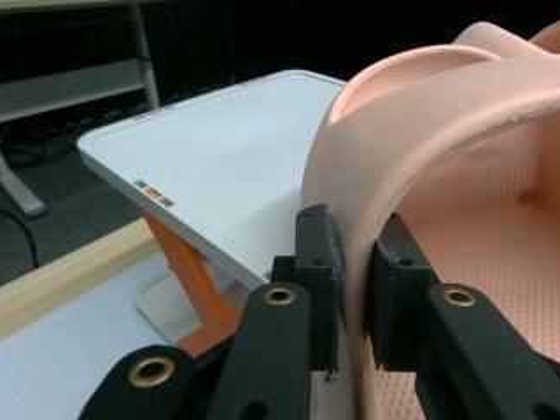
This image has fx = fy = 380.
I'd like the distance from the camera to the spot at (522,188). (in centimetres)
16.6 cm
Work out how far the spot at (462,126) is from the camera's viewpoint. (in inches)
3.0 in
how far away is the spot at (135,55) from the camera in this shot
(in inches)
81.0 in
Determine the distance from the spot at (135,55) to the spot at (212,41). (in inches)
28.0 in
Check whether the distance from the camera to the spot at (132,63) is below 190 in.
Yep
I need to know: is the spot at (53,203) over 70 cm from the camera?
Yep
